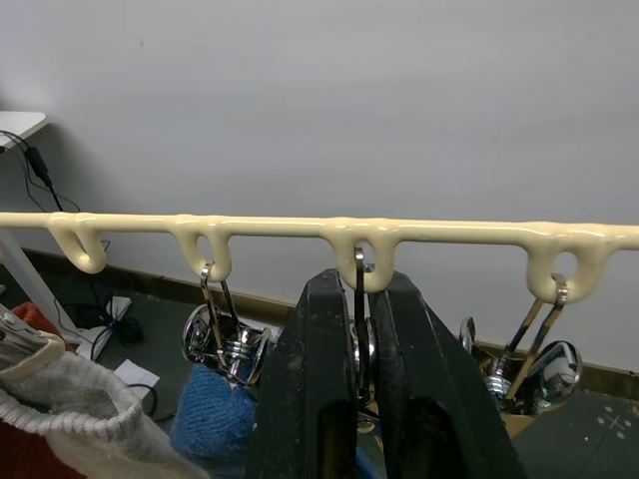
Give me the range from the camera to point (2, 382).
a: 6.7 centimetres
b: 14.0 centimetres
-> b
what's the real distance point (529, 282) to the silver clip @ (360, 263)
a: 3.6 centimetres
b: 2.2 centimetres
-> a
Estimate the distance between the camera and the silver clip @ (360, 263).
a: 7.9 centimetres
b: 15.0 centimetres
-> a
